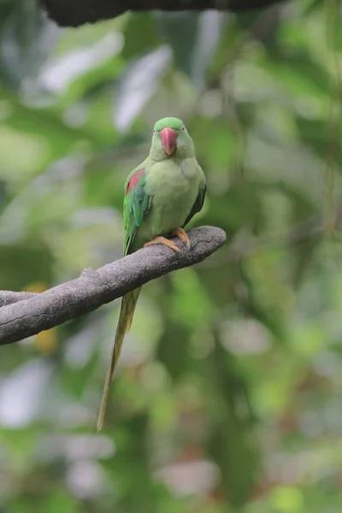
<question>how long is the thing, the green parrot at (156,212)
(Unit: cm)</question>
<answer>51.0 centimeters or so.</answer>
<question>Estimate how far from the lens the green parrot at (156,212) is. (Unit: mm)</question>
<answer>1636 millimeters.</answer>
